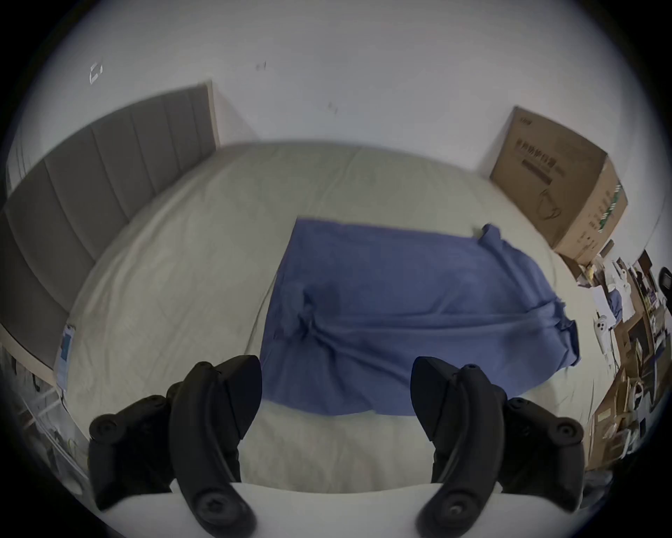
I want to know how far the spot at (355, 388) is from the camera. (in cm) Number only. 19.6
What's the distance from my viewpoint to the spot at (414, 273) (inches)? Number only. 12.4
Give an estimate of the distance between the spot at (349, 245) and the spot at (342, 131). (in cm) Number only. 75.4
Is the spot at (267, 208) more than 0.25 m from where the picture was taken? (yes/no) yes
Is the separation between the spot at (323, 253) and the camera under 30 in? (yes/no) yes
